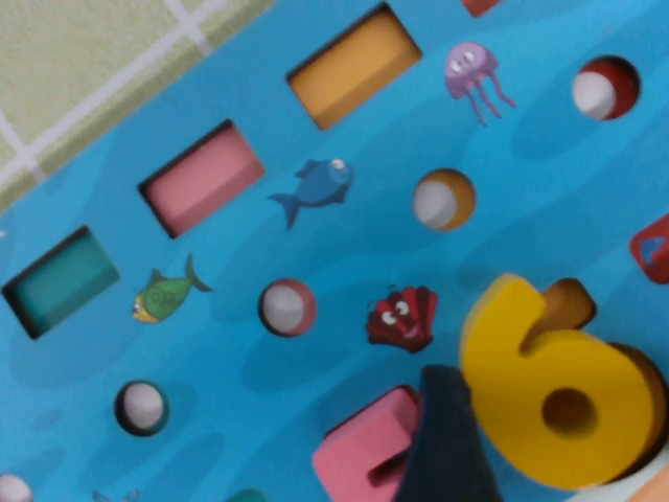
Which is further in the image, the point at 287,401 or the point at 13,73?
the point at 13,73

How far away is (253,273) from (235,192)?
0.060ft

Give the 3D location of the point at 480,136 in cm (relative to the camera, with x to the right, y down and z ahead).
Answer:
(2.8, -2.4, 12.7)

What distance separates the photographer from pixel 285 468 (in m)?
0.135

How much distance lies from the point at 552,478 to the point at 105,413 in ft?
0.306

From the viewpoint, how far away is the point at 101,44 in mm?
155

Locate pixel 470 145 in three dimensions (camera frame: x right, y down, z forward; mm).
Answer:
(27, -22, 127)

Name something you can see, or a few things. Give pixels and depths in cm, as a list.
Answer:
- pink numeral (367, 454): 12.5 cm

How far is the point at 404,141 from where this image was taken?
12.9cm

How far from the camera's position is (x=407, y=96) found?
12.8 centimetres

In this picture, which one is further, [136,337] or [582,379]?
[136,337]

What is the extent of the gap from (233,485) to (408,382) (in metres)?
0.044

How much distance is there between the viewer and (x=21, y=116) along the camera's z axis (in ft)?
0.517

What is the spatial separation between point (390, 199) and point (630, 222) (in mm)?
47

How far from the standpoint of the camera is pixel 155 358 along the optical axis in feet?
0.453

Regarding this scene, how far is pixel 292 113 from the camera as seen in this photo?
0.132 m

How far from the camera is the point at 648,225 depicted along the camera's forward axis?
0.407 feet
